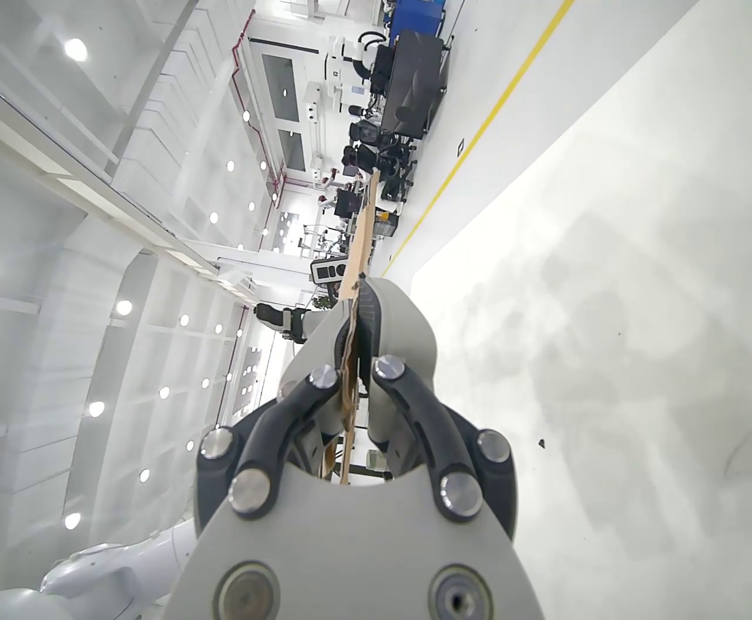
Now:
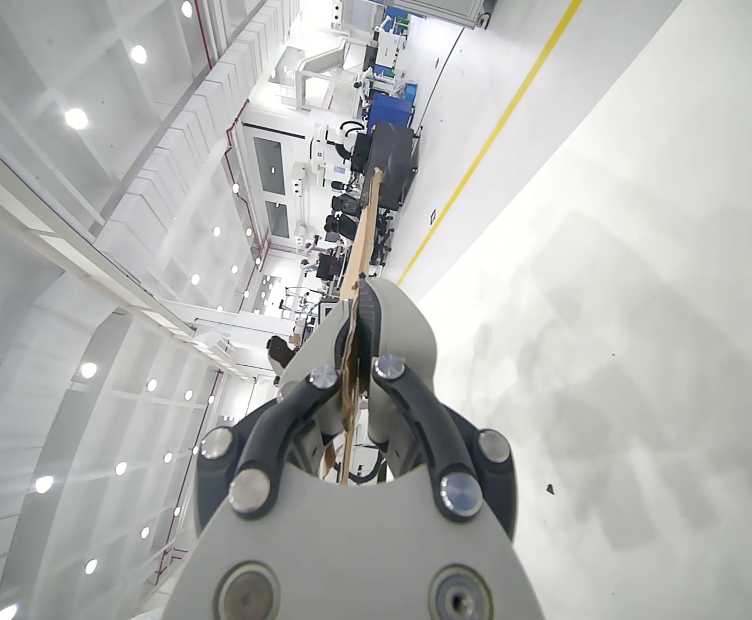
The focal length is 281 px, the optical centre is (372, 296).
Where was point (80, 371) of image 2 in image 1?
[116, 309]
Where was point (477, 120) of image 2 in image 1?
[518, 30]
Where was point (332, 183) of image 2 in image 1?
[350, 108]
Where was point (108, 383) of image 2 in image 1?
[144, 318]
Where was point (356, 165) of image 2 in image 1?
[377, 85]
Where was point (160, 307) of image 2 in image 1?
[183, 247]
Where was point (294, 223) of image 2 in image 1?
[309, 154]
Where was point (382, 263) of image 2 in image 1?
[403, 199]
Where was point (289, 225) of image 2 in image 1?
[305, 156]
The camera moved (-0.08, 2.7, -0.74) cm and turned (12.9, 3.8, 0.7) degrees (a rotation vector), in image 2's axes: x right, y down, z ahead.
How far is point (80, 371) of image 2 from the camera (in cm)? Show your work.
In image 1: (116, 309)
Lens distortion: too large to triangulate
Depth ~ 328.1 cm
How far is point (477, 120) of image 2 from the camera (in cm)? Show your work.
In image 1: (518, 30)
Lens distortion: too large to triangulate
Depth ~ 177.9 cm
